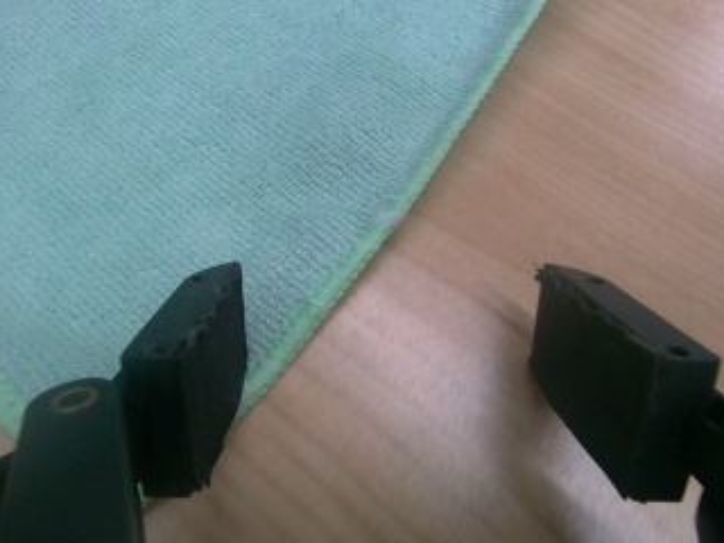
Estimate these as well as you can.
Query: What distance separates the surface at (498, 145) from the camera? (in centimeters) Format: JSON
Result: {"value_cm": 13.1}
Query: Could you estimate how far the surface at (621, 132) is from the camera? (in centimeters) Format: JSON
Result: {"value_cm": 13.3}
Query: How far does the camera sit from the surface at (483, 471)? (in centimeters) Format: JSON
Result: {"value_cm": 9.9}
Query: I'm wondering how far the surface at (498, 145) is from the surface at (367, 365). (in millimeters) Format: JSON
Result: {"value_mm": 68}
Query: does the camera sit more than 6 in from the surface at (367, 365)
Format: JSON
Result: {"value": false}
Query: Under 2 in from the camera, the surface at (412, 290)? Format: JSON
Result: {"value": false}
